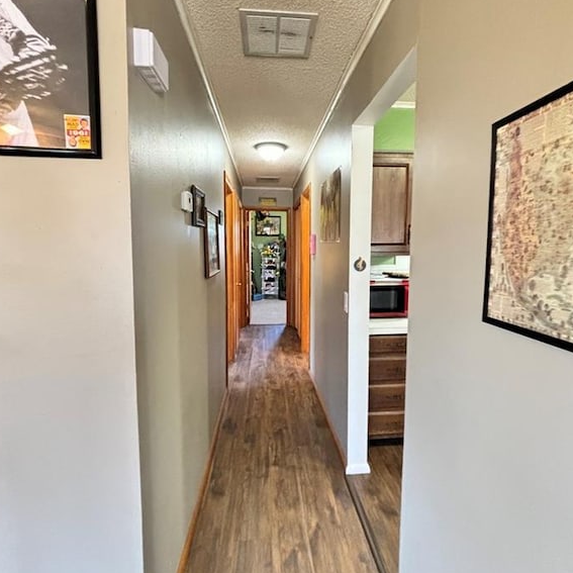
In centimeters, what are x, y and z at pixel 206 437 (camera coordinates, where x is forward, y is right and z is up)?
(226, -51, -96)

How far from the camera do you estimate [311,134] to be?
326 cm

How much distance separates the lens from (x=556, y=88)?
25.4 inches

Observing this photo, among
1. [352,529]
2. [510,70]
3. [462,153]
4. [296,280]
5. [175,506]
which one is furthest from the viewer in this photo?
[296,280]

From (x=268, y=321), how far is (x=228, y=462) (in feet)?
14.7

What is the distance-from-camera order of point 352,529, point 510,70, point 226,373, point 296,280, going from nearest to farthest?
point 510,70, point 352,529, point 226,373, point 296,280

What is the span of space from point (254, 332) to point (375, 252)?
3.75 meters

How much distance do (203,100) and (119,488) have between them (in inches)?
80.2

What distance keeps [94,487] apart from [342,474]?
5.43 feet

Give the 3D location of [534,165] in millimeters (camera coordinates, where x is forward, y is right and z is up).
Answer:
(703, 510, 250)

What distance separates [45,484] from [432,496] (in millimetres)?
1217

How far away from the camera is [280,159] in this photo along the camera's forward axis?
4094 mm

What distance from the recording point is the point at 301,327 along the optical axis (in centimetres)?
512

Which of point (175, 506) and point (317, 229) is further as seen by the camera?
point (317, 229)

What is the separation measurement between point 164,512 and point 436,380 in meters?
1.12

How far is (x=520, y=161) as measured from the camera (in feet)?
2.42

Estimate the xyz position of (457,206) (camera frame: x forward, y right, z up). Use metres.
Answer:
(1.02, 0.51, 0.24)

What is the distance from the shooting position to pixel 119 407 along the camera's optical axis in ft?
3.49

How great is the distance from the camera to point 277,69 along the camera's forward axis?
2.03 meters

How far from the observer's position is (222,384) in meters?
3.18

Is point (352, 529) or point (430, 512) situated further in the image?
point (352, 529)

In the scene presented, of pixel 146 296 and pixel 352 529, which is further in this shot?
pixel 352 529

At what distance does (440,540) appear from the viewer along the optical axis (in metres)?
1.12
